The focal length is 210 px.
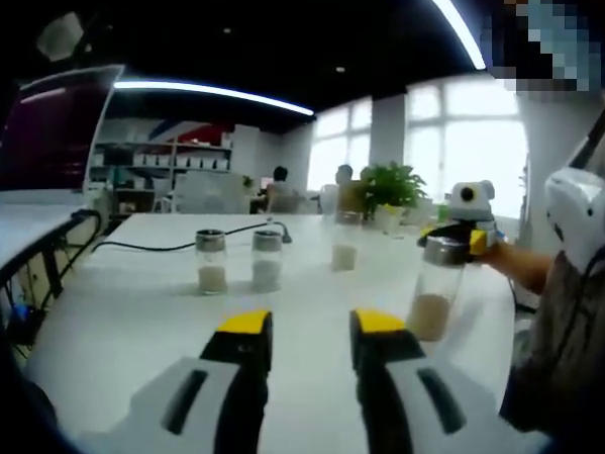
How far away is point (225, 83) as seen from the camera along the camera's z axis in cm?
320.2

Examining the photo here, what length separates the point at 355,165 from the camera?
3.400 meters

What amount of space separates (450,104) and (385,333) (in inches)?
119.70

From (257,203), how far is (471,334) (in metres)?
3.062

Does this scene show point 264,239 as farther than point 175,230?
No

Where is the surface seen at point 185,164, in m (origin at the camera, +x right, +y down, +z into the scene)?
(-2.696, -1.400, 4.161)

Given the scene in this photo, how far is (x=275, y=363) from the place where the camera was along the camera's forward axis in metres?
0.176

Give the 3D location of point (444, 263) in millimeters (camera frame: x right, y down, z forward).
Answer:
(153, 41, 189)

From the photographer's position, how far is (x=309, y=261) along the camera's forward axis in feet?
1.629

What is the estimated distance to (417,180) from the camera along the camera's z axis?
3.220 feet

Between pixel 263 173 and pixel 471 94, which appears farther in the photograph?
pixel 263 173

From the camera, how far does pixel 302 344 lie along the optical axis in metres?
0.210

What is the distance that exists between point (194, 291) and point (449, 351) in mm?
365

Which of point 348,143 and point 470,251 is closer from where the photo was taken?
point 470,251

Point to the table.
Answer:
(135, 312)

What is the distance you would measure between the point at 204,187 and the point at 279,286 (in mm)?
1339

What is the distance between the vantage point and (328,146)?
3.959 meters

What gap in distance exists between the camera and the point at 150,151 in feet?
12.083
